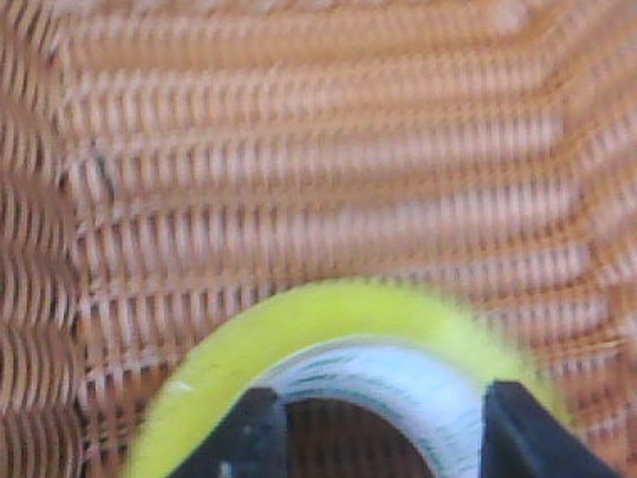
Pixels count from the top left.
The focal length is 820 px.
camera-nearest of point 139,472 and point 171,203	point 139,472
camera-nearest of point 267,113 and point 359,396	point 359,396
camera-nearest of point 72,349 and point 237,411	point 237,411
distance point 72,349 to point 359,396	0.088 metres
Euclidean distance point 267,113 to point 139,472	0.132 metres
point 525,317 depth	0.276 metres
